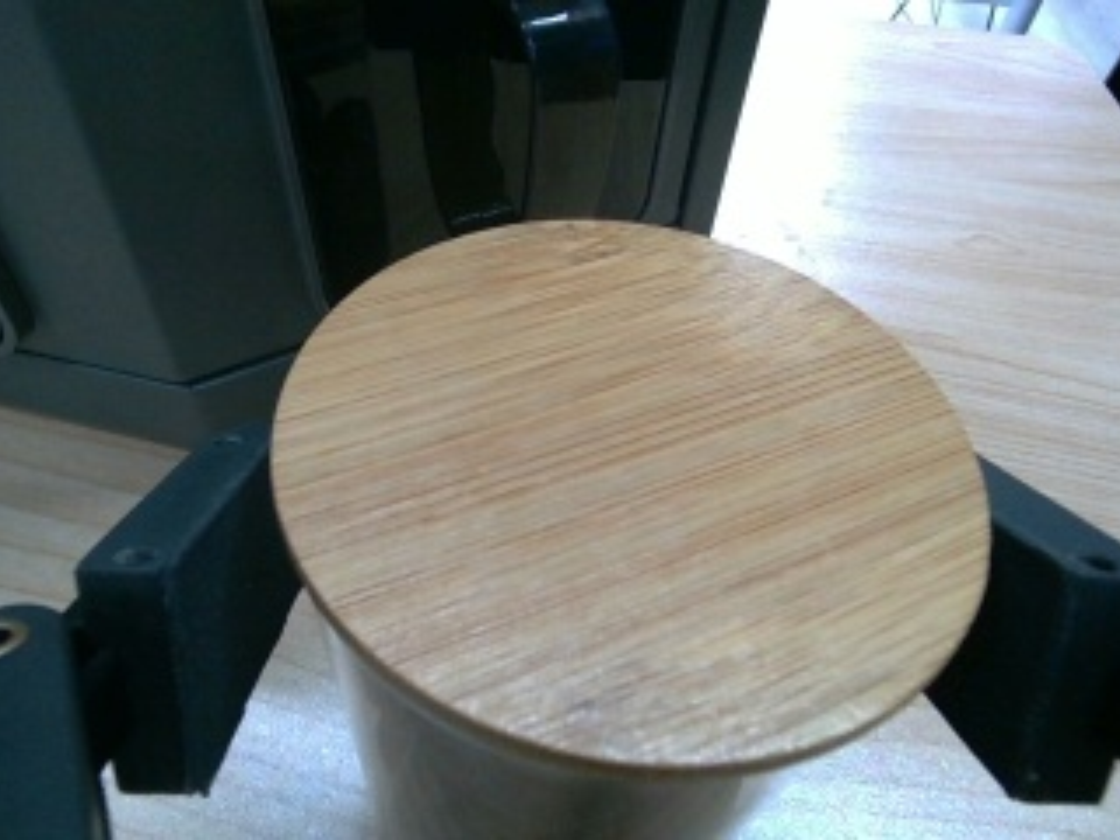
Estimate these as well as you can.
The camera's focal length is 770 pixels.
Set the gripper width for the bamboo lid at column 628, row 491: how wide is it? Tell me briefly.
To grasp the bamboo lid at column 628, row 491, the gripper must open about 5.0cm.
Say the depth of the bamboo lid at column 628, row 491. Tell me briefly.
The bamboo lid at column 628, row 491 sits 5.3cm from the camera.
